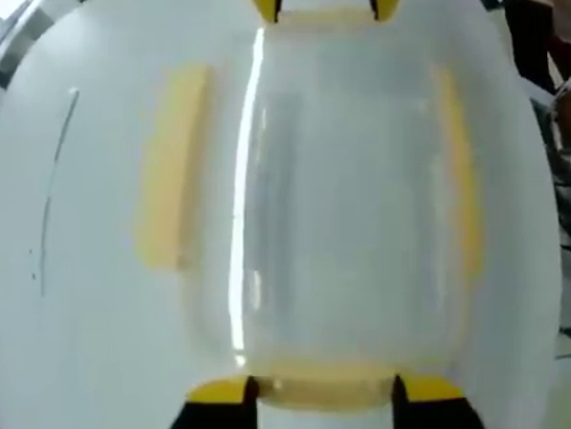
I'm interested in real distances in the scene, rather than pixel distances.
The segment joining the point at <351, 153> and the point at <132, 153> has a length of 20.5 cm.
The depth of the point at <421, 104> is 20.3 cm.
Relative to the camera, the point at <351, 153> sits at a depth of 20.3 cm.
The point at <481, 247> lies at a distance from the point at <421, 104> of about 12.7 cm.
